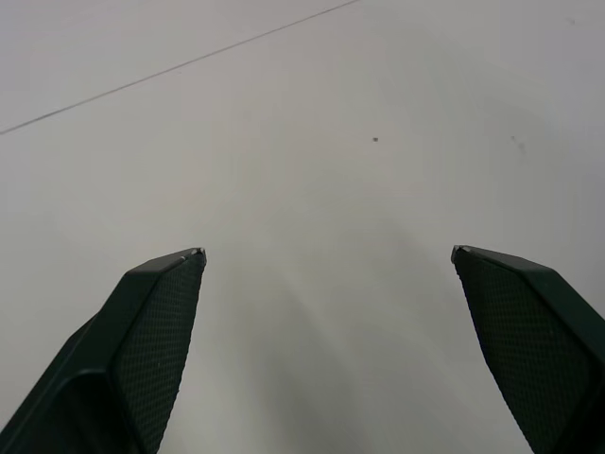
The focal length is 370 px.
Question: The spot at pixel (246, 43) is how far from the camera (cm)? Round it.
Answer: 26 cm

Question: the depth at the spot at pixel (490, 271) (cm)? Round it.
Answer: 8 cm

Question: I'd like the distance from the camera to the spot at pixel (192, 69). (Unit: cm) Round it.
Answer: 25 cm

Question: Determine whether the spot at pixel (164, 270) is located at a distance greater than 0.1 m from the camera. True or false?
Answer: false

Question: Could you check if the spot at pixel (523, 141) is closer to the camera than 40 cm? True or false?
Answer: true

